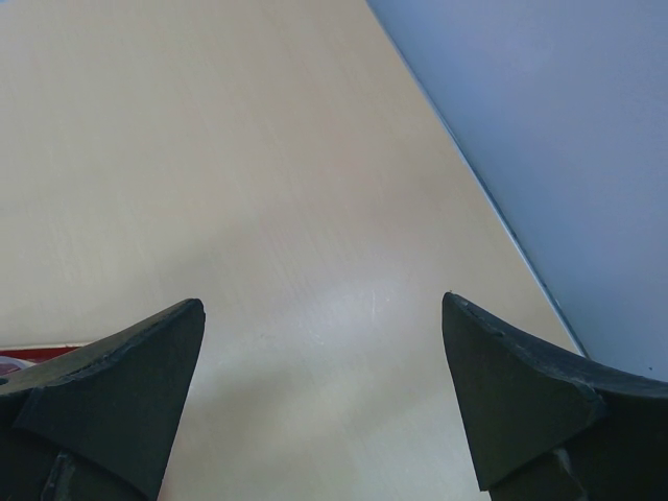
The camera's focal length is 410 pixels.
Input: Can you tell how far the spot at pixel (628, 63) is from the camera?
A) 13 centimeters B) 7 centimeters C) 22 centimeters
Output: C) 22 centimeters
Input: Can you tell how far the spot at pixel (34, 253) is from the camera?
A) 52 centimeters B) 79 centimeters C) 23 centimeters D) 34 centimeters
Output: D) 34 centimeters
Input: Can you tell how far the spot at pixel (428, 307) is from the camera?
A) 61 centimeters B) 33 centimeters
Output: B) 33 centimeters
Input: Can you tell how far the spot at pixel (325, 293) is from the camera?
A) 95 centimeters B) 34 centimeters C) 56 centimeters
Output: B) 34 centimeters
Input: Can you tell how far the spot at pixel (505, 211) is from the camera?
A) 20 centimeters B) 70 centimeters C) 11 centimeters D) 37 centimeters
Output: D) 37 centimeters
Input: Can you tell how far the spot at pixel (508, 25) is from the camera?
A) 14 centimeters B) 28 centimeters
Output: B) 28 centimeters
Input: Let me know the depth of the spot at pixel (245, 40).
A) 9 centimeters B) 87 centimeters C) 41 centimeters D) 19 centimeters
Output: C) 41 centimeters
